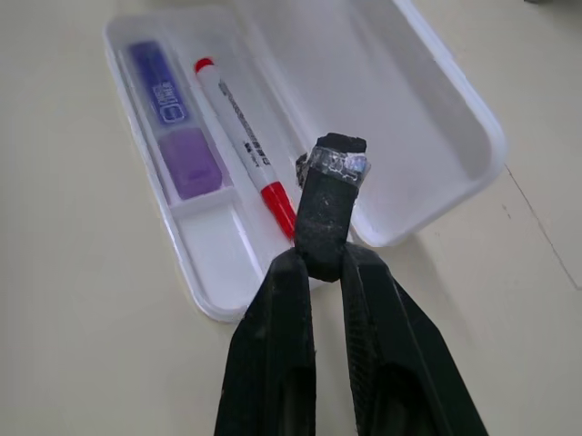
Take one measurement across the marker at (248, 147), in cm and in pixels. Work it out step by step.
Physical size ≈ 1.7 cm
Opposite edges: (237, 154), (259, 142)
Size in the image = √((259 - 237)² + (154 - 142)²) = 25 px
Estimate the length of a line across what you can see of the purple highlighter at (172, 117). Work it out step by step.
Physical size ≈ 2.5 cm
Opposite edges: (152, 127), (189, 110)
Size in the image = √((189 - 152)² + (127 - 110)²) = 41 px
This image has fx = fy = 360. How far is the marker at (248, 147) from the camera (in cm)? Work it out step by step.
Depth = focal length × physical size / size in the image = 360 × 1.7 / 25 = 24.5 cm
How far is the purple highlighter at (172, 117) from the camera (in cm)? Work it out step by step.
Depth = focal length × physical size / size in the image = 360 × 2.5 / 41 = 22.0 cm
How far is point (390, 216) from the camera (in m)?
0.20
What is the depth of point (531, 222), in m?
0.28
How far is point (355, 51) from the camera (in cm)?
18.9
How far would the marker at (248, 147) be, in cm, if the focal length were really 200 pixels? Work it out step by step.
Depth = focal length × physical size / size in the image = 200 × 1.7 / 25 = 13.6 cm
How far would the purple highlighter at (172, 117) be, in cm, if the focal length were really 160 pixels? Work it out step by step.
Depth = focal length × physical size / size in the image = 160 × 2.5 / 41 = 9.8 cm
